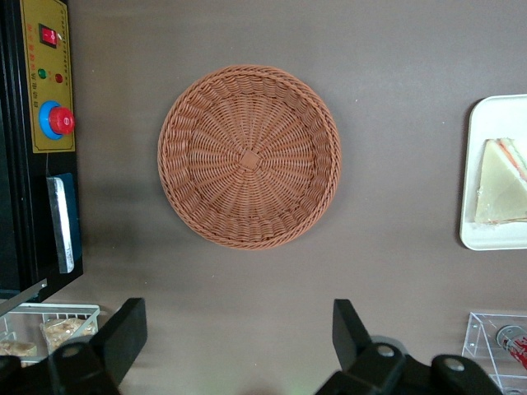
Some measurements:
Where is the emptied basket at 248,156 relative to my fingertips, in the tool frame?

1.5 cm left, 6.4 cm up, 39.8 cm forward.

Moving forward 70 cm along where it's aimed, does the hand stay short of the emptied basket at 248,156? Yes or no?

No.

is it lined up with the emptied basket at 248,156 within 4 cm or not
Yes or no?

No.

